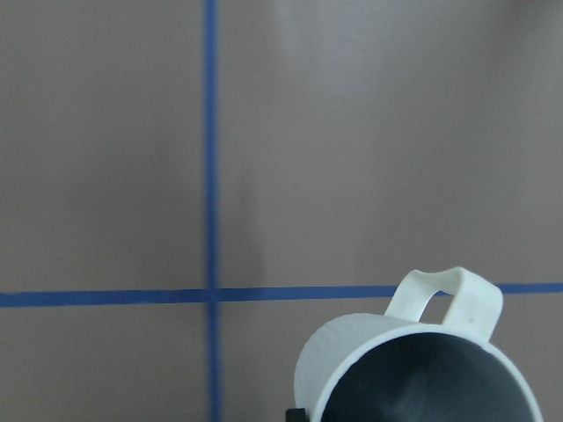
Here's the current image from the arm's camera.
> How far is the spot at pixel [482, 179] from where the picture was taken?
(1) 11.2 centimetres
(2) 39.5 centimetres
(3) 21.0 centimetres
(2)
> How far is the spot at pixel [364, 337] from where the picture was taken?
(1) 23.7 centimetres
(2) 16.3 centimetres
(2)
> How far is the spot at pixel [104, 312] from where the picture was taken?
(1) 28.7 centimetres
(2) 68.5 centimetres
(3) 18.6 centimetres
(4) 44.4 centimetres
(1)
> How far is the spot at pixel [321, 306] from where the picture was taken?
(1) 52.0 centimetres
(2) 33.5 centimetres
(2)
